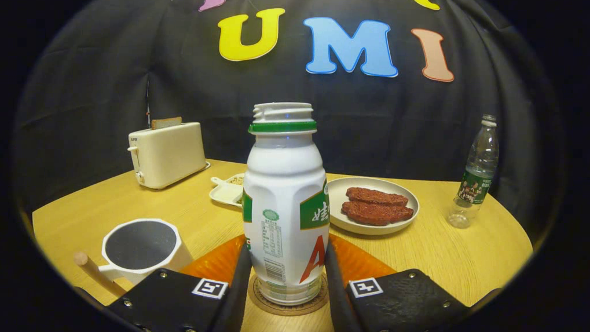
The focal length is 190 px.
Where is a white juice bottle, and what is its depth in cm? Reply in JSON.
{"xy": [286, 200], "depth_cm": 9.0}
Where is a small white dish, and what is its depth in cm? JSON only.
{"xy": [228, 192], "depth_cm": 42.8}
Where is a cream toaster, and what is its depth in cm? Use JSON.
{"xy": [167, 153], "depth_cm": 46.9}
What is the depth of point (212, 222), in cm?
31.4
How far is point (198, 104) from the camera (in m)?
0.837
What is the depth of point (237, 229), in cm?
29.9
